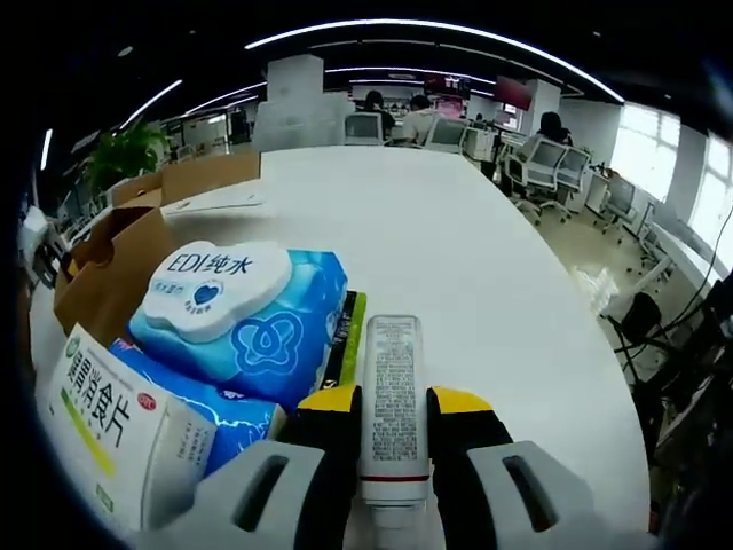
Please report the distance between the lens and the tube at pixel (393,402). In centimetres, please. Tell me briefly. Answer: The tube at pixel (393,402) has a depth from the camera of 9.4 centimetres.
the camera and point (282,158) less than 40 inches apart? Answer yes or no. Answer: yes
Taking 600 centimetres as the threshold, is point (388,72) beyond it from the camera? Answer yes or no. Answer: no
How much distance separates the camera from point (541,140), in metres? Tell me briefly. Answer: From the viewpoint of this photo, point (541,140) is 1.671 metres away.
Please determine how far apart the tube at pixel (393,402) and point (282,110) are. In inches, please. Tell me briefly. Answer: The distance from the tube at pixel (393,402) to point (282,110) is 46.3 inches.
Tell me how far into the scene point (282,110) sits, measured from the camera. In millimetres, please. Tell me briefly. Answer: The depth of point (282,110) is 815 millimetres.
